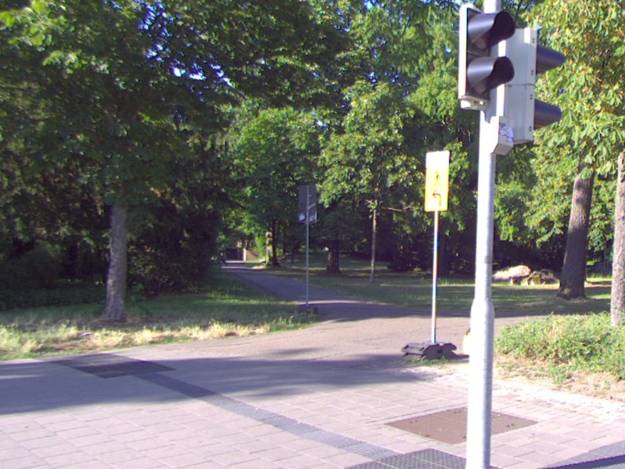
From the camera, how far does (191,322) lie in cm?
1441

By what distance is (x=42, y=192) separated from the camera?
19.8 meters

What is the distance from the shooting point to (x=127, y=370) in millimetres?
8909

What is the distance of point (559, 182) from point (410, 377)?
25.4m

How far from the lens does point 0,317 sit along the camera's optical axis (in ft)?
47.2

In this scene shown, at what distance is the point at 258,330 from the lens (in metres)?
13.9

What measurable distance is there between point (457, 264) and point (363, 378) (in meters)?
44.4

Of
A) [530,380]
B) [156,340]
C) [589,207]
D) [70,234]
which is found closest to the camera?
[530,380]

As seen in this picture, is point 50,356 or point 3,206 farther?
point 3,206

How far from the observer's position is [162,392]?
7.65 meters

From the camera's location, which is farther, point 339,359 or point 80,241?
point 80,241

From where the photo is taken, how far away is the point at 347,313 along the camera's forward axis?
16.1 m

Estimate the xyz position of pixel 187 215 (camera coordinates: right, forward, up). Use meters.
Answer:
(-3.81, 23.04, 0.55)

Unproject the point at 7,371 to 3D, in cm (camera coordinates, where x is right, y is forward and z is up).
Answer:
(-362, 915, -161)

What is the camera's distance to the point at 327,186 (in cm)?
3376

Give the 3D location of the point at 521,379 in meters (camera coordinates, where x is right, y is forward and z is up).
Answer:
(2.53, 8.24, -1.69)

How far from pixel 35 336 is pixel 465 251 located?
44888mm

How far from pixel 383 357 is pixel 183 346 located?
3154 mm

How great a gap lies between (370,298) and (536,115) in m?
17.7

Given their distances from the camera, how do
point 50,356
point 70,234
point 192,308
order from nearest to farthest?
point 50,356, point 192,308, point 70,234

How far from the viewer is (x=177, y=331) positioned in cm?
1311

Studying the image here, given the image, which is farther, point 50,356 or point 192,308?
point 192,308

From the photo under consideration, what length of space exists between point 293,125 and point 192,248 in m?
17.9
